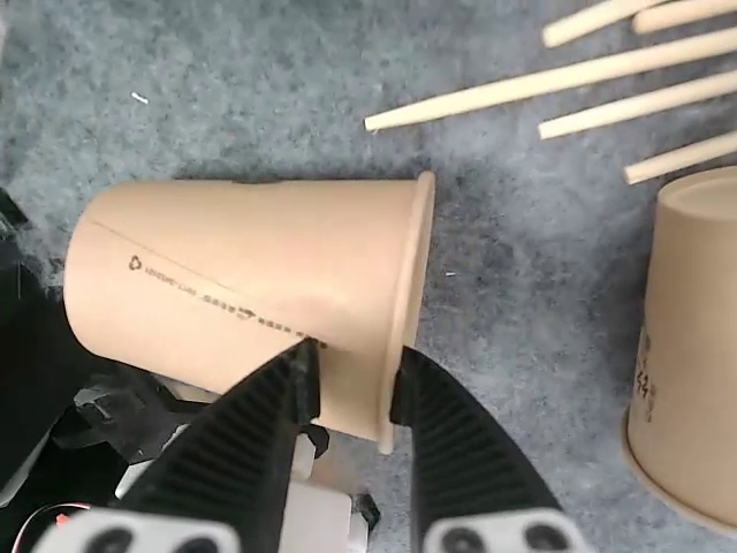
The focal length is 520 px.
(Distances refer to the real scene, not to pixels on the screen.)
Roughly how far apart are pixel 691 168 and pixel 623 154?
18 millimetres

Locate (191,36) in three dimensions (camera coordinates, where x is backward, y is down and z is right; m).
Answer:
(-0.143, -0.064, -0.047)

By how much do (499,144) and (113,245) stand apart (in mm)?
119

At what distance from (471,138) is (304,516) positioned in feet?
0.515

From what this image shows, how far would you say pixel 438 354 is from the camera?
7.78 inches

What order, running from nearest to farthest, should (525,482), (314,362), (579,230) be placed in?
(525,482), (314,362), (579,230)

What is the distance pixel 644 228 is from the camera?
6.65 inches

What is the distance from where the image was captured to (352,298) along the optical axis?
135 millimetres

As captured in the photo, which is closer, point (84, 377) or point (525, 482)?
point (525, 482)

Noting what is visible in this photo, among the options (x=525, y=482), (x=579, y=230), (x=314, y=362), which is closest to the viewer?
(x=525, y=482)

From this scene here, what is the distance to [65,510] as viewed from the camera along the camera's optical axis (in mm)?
218

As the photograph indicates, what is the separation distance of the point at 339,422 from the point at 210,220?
0.068 m

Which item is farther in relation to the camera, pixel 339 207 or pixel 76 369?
pixel 76 369

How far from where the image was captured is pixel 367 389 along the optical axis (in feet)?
0.458

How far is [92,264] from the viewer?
0.159m

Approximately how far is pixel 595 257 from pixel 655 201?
0.081ft

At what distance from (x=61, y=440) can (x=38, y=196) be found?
116mm

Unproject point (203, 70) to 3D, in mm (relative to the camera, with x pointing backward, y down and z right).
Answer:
(-148, -56, -45)

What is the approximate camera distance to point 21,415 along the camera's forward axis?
16.5 centimetres

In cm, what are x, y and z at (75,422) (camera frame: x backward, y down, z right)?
(-22.0, 6.3, -12.1)

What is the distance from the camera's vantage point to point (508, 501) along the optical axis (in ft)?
0.272

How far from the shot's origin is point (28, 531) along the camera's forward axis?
21.2 cm

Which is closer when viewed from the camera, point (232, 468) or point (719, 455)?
point (232, 468)
